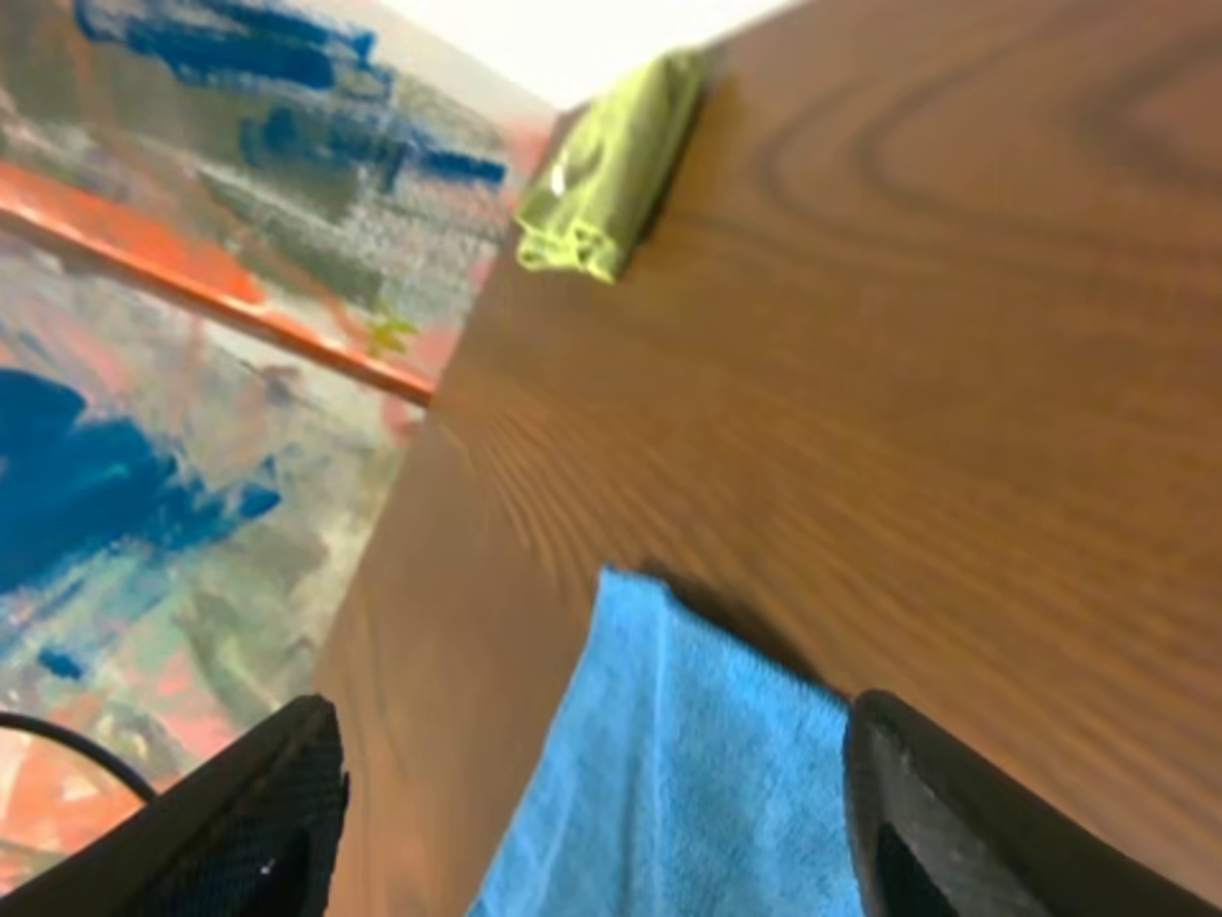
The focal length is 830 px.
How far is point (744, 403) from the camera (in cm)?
35.0
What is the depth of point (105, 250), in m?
1.018
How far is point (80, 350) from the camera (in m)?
1.042
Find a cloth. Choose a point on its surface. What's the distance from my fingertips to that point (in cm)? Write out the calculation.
Where the fingertips would meet: pixel (581, 758), depth ≈ 9.5 cm
Cloth: pixel (586, 202), depth ≈ 53.4 cm
Forward = object depth − fingertip depth = 53.4 − 9.5 = 43.9 cm
Right of the fingertips ≈ 0.3 cm
Down from the fingertips ≈ -19.8 cm
Straight-line distance = √(forward² + right² + down²) = √(43.9² + 0.3² + (-19.8)²) = 48.2 cm
